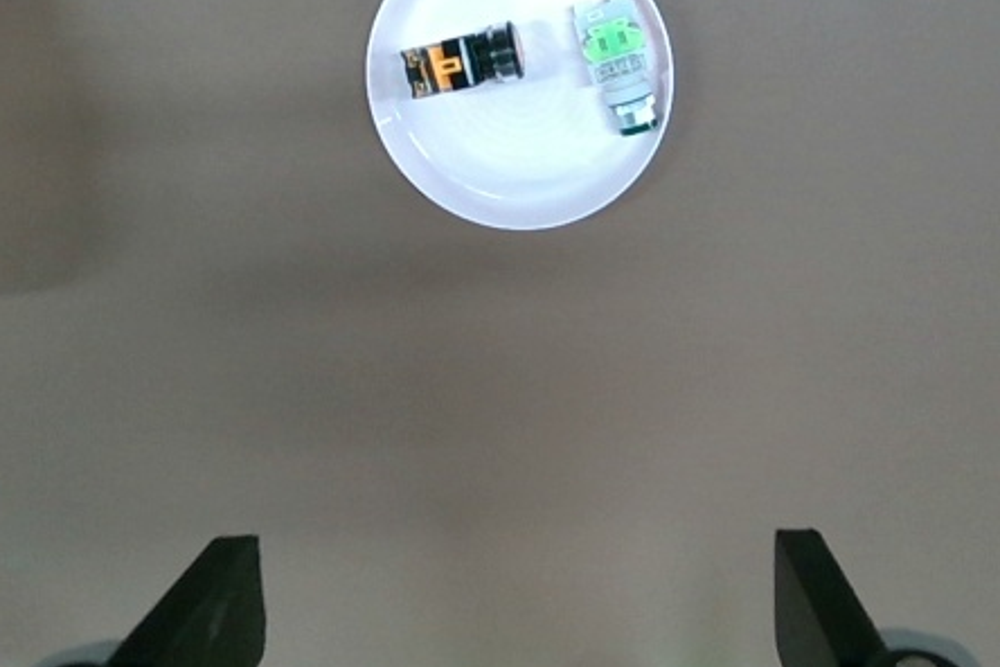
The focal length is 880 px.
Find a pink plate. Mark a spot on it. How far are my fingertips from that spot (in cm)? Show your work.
Where the fingertips would meet: pixel (517, 548), depth ~ 16.4 cm
Pink plate: pixel (501, 172), depth ~ 55.0 cm
Ahead = object depth - fingertip depth = 55.0 - 16.4 = 38.6 cm
Right of the fingertips ~ -3.5 cm
Down from the fingertips ~ -9.7 cm
Straight-line distance = sqrt(ahead**2 + right**2 + down**2) = sqrt(38.6**2 + (-3.5)**2 + (-9.7)**2) = 40.0 cm
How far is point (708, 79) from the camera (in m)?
0.532
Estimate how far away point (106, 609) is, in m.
0.656
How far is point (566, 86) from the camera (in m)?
0.533
